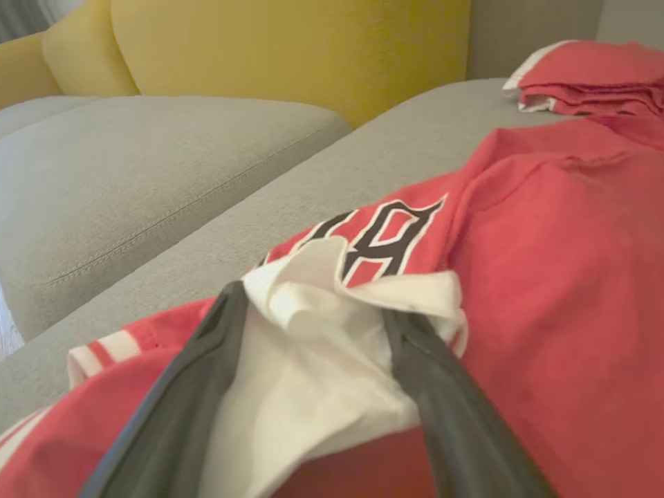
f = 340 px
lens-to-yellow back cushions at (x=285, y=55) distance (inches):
26
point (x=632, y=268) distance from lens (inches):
4
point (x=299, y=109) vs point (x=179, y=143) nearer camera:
point (x=179, y=143)
